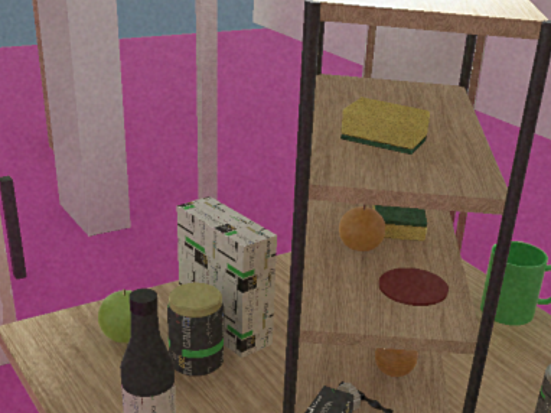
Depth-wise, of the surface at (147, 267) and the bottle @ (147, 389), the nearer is the bottle @ (147, 389).
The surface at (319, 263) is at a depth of 1026 mm.
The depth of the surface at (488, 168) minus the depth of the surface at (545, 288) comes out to -1912 mm.
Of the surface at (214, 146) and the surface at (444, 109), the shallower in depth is the surface at (444, 109).
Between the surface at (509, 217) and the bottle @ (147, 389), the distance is 439 mm.
